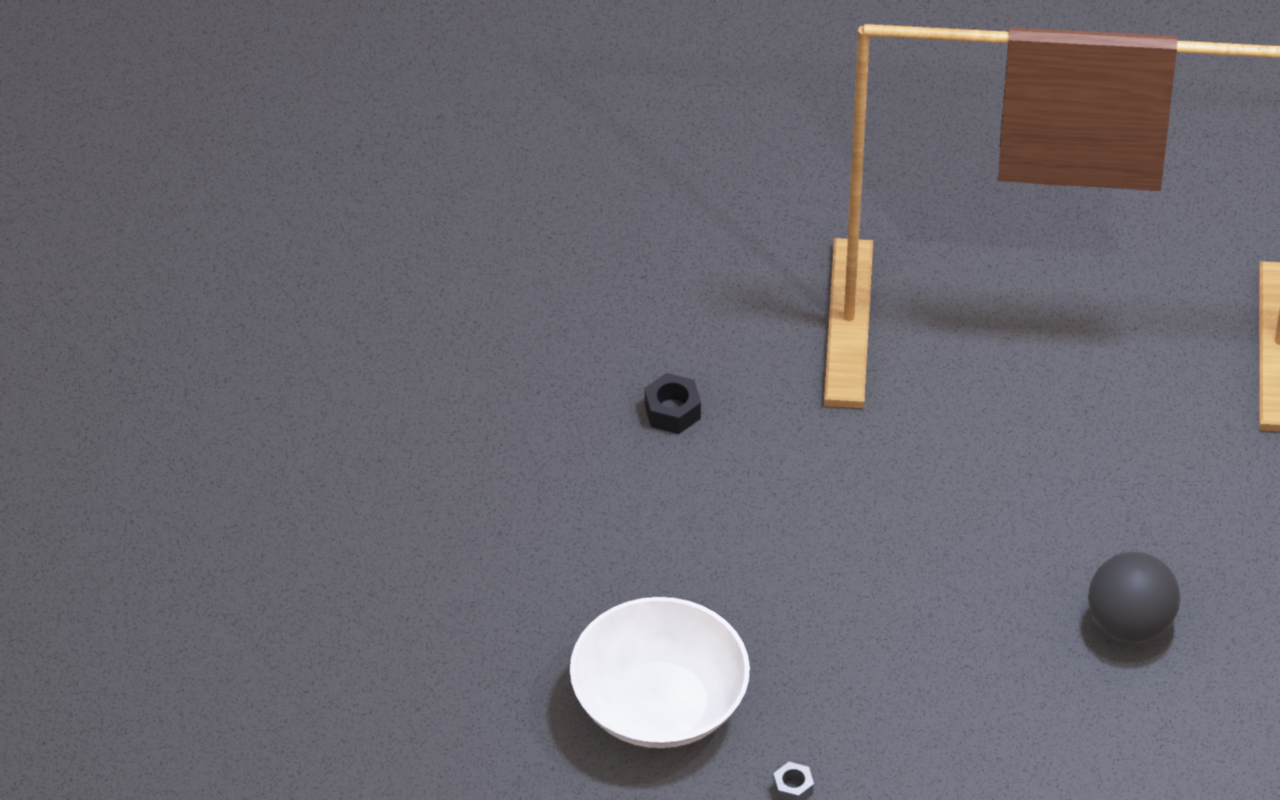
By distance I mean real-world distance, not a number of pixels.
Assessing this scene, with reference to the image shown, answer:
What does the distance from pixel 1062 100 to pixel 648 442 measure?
41.8 centimetres

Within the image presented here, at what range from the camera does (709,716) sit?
402.6 cm

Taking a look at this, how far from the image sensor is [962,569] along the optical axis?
412.2cm

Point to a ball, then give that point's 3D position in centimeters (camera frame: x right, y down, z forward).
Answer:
(1134, 597), at (35.6, 14.2, 403.2)

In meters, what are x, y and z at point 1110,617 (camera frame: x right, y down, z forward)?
(0.339, 0.157, 4.042)

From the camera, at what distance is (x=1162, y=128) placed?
4056 millimetres

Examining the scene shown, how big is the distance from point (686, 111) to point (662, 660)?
54.0 centimetres

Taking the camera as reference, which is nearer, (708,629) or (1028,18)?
(708,629)

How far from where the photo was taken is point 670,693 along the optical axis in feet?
13.272

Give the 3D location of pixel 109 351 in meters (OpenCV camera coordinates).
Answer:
(-0.402, -0.037, 4.249)

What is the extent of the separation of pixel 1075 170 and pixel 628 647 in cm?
47.8

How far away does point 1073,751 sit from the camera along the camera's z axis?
13.188 ft

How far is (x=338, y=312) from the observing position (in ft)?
14.025

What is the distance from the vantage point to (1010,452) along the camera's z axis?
13.753 ft

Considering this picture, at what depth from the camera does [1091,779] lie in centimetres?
400.4

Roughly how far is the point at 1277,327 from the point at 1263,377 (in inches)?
1.58

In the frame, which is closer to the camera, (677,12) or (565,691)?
(565,691)
